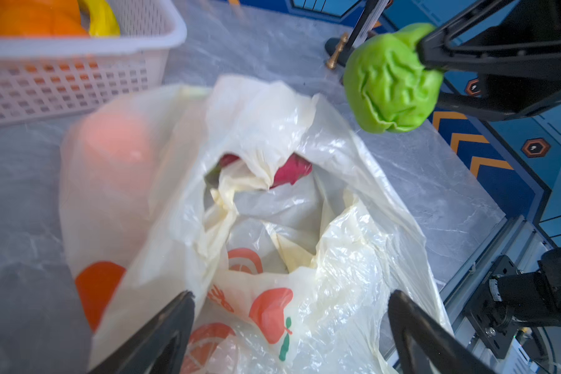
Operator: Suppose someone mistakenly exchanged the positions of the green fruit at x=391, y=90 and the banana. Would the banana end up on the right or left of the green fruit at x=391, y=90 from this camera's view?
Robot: right
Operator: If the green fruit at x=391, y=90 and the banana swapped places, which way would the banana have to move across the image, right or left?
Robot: right
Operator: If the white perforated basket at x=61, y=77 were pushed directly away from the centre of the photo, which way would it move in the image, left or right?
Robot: left
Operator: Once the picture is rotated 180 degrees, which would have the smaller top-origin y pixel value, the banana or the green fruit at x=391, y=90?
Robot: the green fruit
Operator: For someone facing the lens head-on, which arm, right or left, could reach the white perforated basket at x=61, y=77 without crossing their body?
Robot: right
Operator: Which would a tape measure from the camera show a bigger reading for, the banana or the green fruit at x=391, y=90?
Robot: the banana
